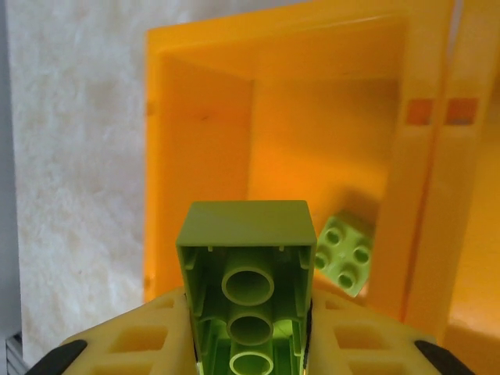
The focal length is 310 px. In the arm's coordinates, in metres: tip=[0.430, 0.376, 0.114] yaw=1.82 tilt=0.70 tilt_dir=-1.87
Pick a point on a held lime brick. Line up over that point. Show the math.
Held lime brick: pixel (246, 266)
Going straight down, the gripper lands at: (252, 306)
Error right in the picture ≈ 0.009 m
Error up in the picture ≈ 0.018 m
Picture right, in the arm's axes = (cos(yaw), sin(yaw)) = (cos(1.82), sin(1.82)) = (-0.247, 0.969)
Picture up, in the arm's axes = (-sin(yaw), cos(yaw)) = (-0.969, -0.247)
Move = error right × picture right + error up × picture up = 0.009 × (-0.247, 0.969) + 0.018 × (-0.969, -0.247) = (-0.020, 0.004) m
New position = tip + move = (0.430, 0.376) + (-0.020, 0.004) = (0.410, 0.380) m
Length of the move = √((-0.020)² + 0.004²) = 0.02040 m
Lined up before moving (within 0.02 m)? 0.02040 ≥ 0.02, so no
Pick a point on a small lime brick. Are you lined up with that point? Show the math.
Small lime brick: pixel (345, 255)
Going straight down, the gripper lands at: (252, 306)
Error right in the picture ≈ 0.003 m
Error up in the picture ≈ -0.005 m (as if seen from straight overhead; perspective puts the point's pixel above the landing spot)
Picture right, in the arm's axes = (cos(yaw), sin(yaw)) = (cos(1.82), sin(1.82)) = (-0.247, 0.969)
Picture up, in the arm's axes = (-sin(yaw), cos(yaw)) = (-0.969, -0.247)
Move = error right × picture right + error up × picture up = 0.003 × (-0.247, 0.969) + (-0.005) × (-0.969, -0.247) = (0.004, 0.004) m
New position = tip + move = (0.430, 0.376) + (0.004, 0.004) = (0.434, 0.380) m
Length of the move = √(0.004² + 0.004²) = 0.006 m
Lined up (within 0.02 m)? 0.006 < 0.02, so yes
